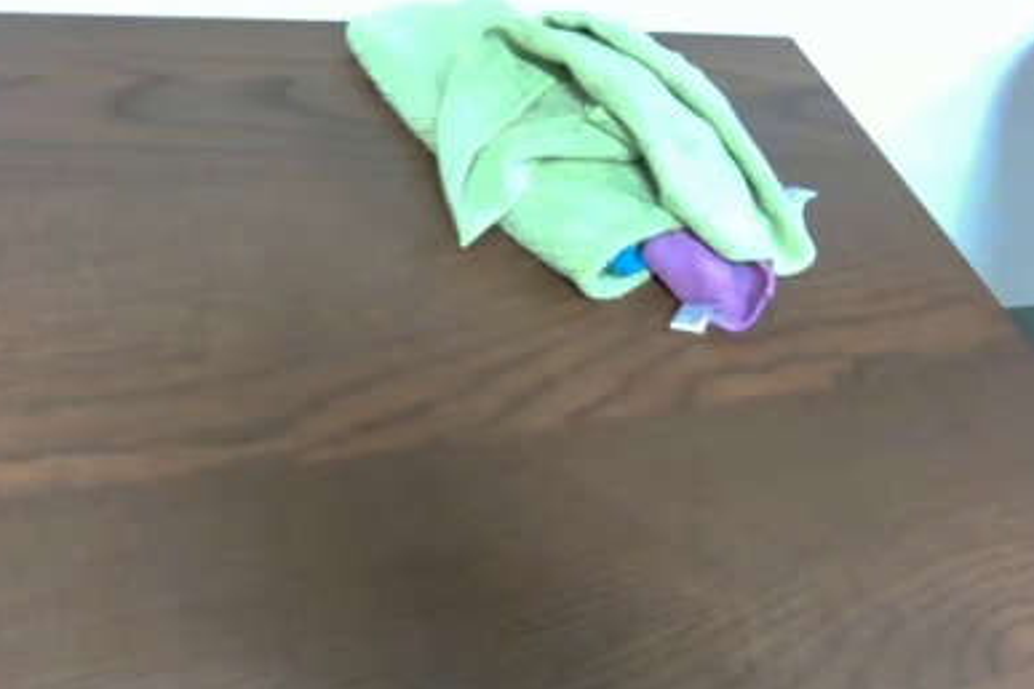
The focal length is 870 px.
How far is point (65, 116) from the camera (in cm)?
49.2
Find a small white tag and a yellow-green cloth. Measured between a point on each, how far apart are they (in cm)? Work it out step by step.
Small white tag: pixel (690, 319), depth ≈ 49.0 cm
Yellow-green cloth: pixel (583, 134), depth ≈ 47.9 cm
Gap in the image plane ≈ 11.8 cm
Depth gap = 49.0 - 47.9 = 1.1 cm
Straight-line distance = √(gap in the image plane² + depth gap²) = √(11.8² + 1.1²) = 11.9 cm
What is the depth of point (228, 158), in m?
0.50
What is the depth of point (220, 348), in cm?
42.8
